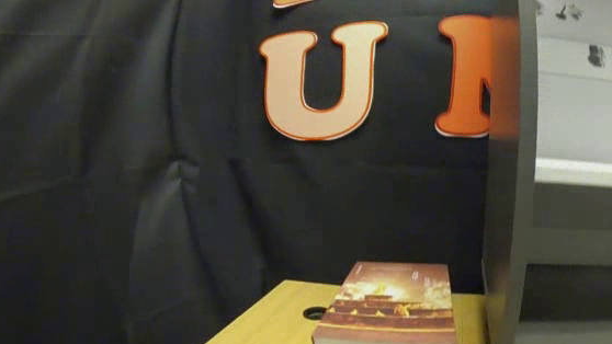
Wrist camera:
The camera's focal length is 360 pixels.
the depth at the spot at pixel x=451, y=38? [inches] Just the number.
25.8
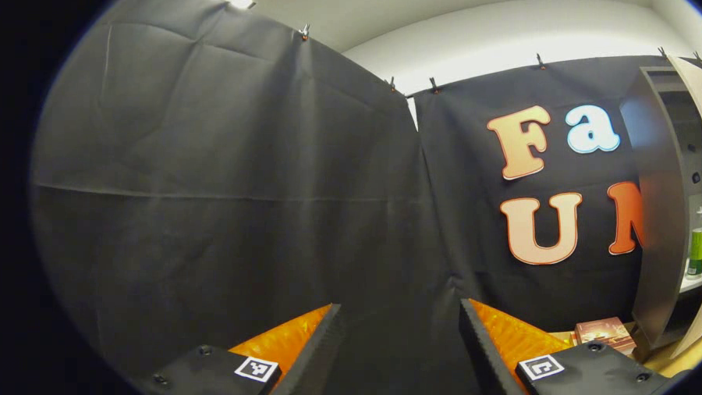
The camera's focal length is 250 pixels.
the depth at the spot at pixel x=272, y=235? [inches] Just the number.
19.6
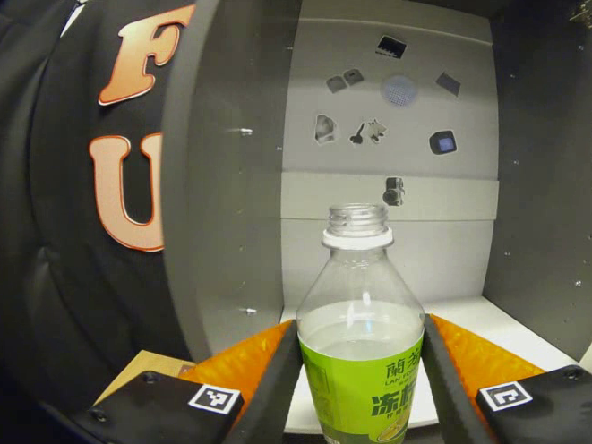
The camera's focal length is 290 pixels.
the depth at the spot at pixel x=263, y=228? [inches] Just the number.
12.4
